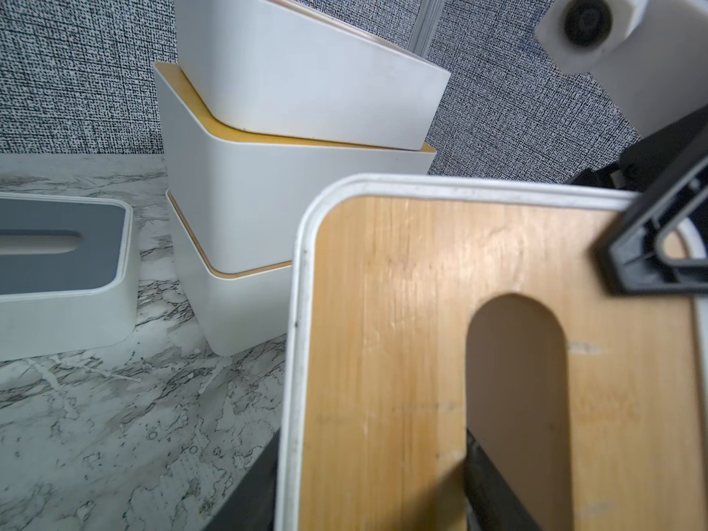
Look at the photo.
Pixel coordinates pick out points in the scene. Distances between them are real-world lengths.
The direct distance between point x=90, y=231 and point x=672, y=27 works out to 377 mm.
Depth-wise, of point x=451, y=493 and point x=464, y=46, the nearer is point x=451, y=493.
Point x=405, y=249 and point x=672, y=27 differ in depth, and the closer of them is point x=405, y=249.
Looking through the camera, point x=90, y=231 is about 263 mm away.
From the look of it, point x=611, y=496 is 71 mm from the camera.
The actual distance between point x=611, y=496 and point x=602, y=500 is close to 3 mm.
